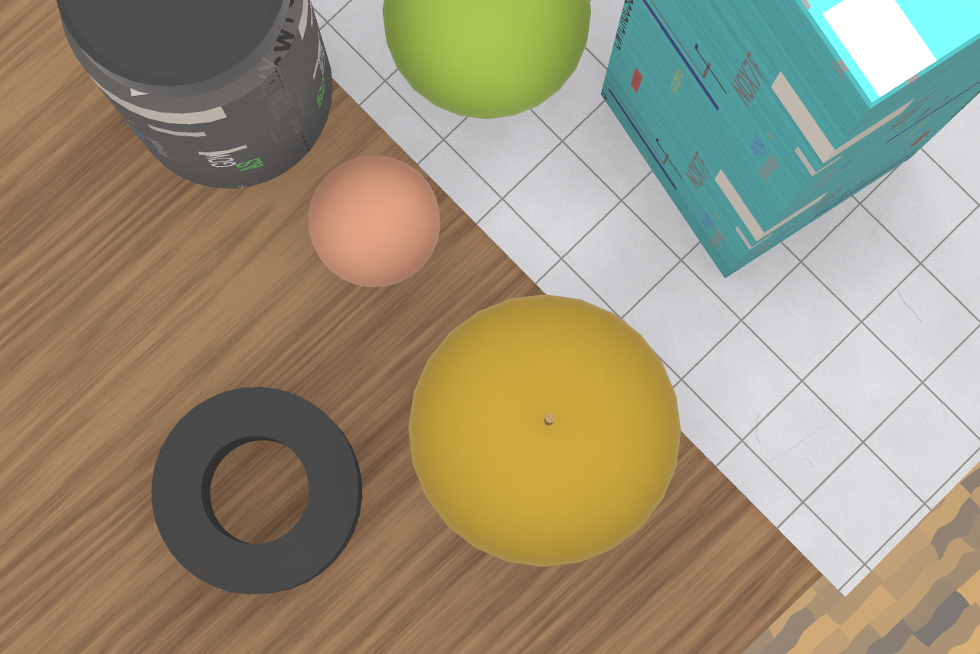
1. What's the distance from my viewpoint to the ball at (x=374, y=220)?
54.5 centimeters
2. How far away does pixel (x=676, y=103) sit from the point where this was shot?
50.6 centimeters
3. Could you estimate how far pixel (x=559, y=338) is from the camera?
51.4 centimeters
4. Let me check the distance from pixel (x=559, y=338) to the ball at (x=374, y=220).
7.0 centimeters
